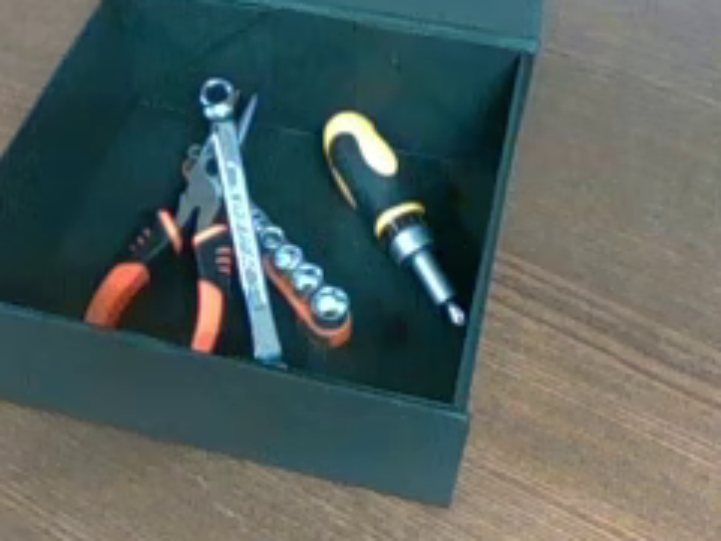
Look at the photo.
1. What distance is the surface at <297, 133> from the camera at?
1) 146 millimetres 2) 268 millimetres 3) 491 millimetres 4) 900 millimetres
3
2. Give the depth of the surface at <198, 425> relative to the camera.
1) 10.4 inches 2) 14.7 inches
2
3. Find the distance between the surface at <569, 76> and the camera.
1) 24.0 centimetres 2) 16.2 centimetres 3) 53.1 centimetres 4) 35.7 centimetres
3
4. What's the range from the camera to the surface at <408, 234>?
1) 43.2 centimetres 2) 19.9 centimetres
1
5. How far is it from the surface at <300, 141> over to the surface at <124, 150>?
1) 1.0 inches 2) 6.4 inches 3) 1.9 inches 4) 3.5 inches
4
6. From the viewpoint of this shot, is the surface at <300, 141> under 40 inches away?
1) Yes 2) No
1
